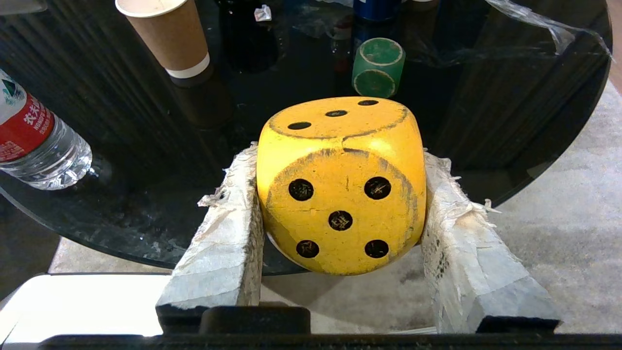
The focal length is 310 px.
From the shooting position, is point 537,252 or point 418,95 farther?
point 537,252

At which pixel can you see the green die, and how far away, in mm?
(378,68), 318 mm

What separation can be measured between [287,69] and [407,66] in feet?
0.49

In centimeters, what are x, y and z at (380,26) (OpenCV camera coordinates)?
(9.5, -20.4, 42.3)

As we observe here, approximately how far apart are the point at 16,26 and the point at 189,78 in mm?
314

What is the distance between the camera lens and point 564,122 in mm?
332

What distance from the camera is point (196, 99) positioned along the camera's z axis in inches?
14.80

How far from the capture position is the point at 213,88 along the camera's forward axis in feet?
1.26

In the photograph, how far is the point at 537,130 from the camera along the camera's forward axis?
1.078ft

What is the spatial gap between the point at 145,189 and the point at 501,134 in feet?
1.23

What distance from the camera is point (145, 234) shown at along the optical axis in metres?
0.29

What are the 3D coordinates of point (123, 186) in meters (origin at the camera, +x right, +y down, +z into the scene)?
(-0.192, 0.010, 0.321)

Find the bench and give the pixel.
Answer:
(145, 160)

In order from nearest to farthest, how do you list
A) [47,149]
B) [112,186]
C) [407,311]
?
[47,149], [112,186], [407,311]

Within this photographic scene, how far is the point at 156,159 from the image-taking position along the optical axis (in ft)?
1.10

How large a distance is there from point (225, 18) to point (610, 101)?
1058mm

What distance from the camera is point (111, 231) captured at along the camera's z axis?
0.30 m

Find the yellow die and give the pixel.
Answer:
[340, 187]

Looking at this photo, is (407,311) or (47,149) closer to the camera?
(47,149)

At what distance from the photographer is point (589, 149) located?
2.625ft
